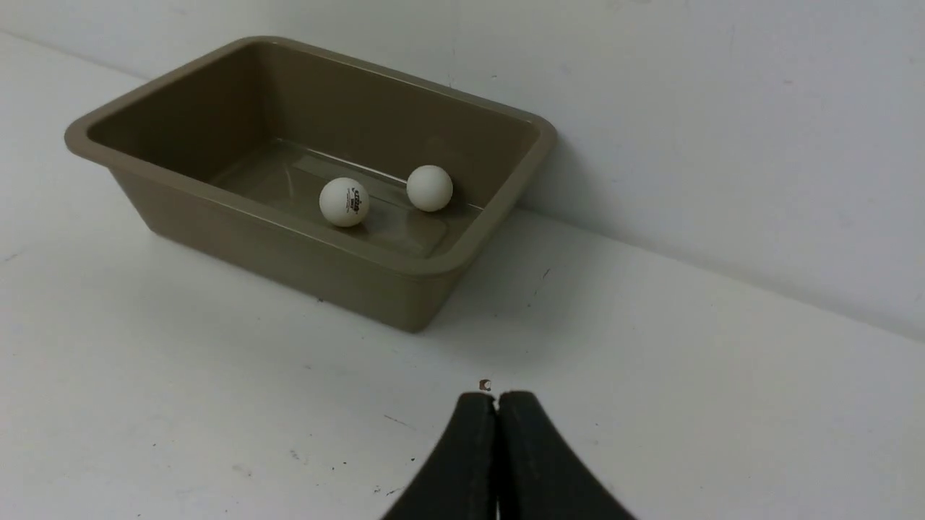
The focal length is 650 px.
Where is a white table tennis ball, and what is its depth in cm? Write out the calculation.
Position in the image: (345, 197)
Opposite edges: (319, 202), (368, 202)
Apparent span = 368 − 319 = 49 px
Real span ≈ 4.0 cm
Distance = focal length × real span ÷ apparent span = 650 × 4.0 ÷ 49 = 53.1 cm
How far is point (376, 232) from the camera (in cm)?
55.0
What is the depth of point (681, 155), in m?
0.518
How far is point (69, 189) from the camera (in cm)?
55.3
